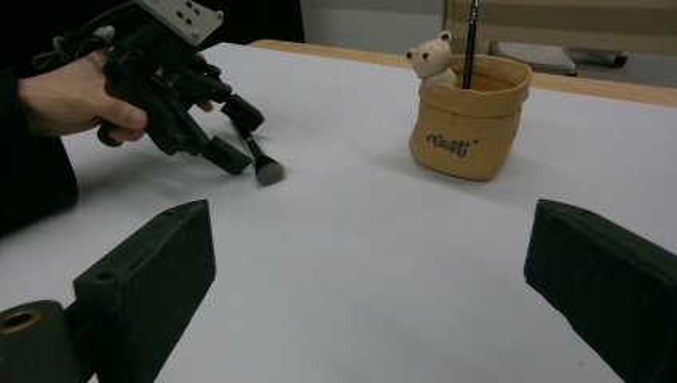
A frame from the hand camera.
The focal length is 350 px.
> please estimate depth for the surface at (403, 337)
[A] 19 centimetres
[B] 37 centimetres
A
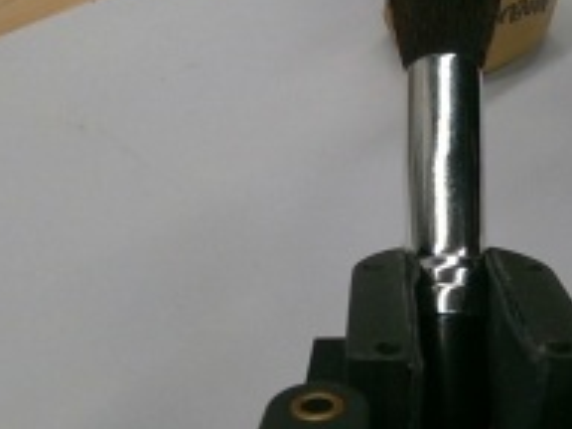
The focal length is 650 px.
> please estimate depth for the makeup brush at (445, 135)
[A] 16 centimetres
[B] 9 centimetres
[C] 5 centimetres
B
